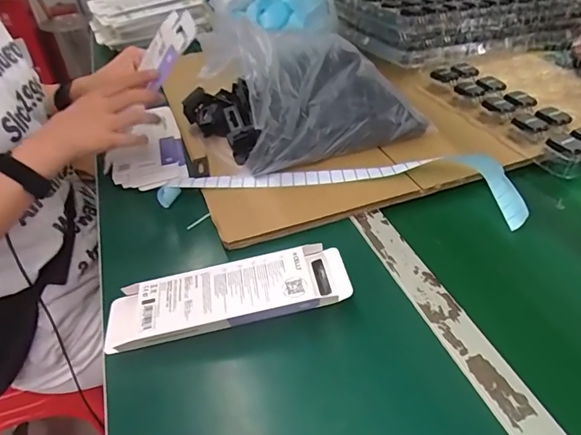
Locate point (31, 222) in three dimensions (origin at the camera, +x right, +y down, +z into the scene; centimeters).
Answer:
(-34.6, 0.7, 60.4)

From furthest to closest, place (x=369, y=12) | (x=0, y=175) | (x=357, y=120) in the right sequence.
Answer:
(x=369, y=12) > (x=357, y=120) > (x=0, y=175)

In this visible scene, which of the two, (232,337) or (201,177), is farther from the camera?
(201,177)

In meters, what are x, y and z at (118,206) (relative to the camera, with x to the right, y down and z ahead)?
(-0.237, -0.016, 0.622)

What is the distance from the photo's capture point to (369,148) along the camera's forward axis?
655 millimetres

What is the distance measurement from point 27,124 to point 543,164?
27.23 inches

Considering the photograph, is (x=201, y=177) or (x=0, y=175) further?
(x=201, y=177)

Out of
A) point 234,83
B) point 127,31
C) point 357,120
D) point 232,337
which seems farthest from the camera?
point 127,31

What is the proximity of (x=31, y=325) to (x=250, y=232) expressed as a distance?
1.207ft

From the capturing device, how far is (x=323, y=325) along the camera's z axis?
428 millimetres

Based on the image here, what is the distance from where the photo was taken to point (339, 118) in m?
0.612

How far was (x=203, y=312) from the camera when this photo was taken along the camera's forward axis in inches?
16.57

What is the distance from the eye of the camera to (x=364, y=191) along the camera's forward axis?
57.8 centimetres

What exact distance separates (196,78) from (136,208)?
23.0 cm

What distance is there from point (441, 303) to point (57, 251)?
0.511 m

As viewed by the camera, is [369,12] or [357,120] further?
[369,12]

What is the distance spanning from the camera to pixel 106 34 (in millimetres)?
1080

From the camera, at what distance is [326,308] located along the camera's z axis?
1.432 ft

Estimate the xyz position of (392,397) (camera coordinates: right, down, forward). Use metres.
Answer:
(0.086, 0.151, 0.378)

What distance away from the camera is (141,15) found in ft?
3.422

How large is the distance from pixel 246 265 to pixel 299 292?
0.227ft

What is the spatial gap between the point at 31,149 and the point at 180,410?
1.143ft

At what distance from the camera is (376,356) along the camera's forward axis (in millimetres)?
400
